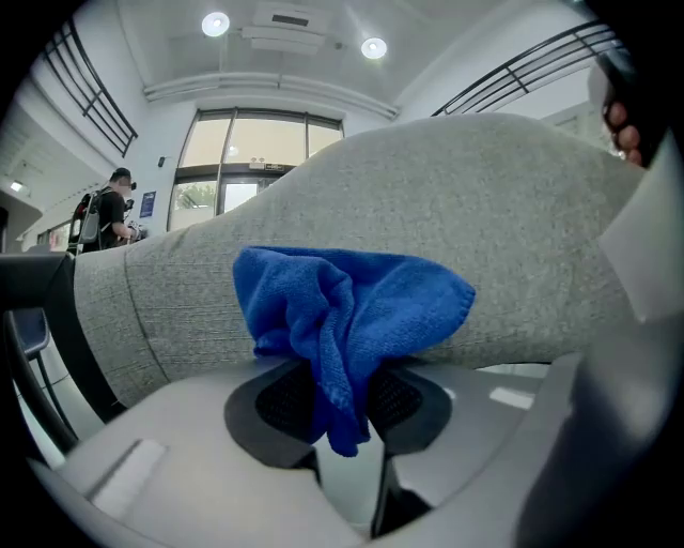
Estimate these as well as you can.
Q: Please tell me whether the spot at pixel 223,174 or the spot at pixel 279,142 is farther from the camera. Answer in JSON.
A: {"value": "spot at pixel 279,142"}
Q: Range to the spot at pixel 271,130 (m)? Answer in JSON.
A: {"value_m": 2.71}
Q: What's the distance to the spot at pixel 341,136 from the camera position (m)? Answer in JSON.
A: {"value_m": 3.35}
Q: Camera-to-spot at pixel 215,176 range (m)? Answer in JSON.
A: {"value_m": 2.29}
